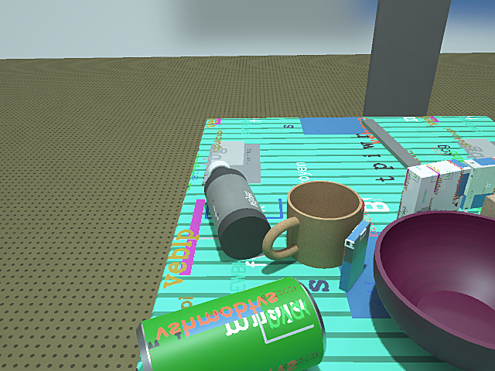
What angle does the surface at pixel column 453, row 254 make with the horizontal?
approximately 51°

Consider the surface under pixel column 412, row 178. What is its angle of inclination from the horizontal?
approximately 90°

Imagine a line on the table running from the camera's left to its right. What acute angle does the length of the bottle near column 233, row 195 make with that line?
approximately 76°

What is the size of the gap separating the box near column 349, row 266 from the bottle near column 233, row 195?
approximately 7.8 cm

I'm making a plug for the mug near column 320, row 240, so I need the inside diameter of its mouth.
approximately 6.9 cm

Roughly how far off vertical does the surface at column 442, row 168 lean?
approximately 90°

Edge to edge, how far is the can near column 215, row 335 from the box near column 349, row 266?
approximately 6.3 cm

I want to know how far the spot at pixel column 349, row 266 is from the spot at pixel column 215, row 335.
approximately 15.2 cm

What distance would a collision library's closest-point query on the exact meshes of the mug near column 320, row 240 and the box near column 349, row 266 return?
approximately 0.9 cm

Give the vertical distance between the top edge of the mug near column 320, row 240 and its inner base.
approximately 5.6 cm

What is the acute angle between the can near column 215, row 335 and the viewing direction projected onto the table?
approximately 69°

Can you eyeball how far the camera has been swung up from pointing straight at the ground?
approximately 60°

